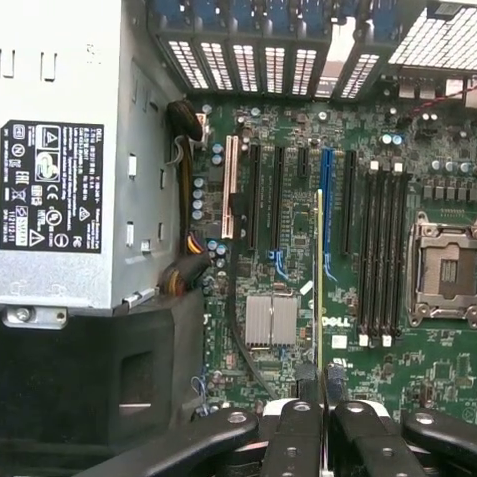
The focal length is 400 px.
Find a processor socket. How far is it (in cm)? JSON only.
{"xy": [449, 269], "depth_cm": 35.3}
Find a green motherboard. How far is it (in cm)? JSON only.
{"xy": [456, 155], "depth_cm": 35.1}
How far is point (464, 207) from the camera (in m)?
0.353
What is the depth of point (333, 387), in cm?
13.3
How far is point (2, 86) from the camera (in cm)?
19.1
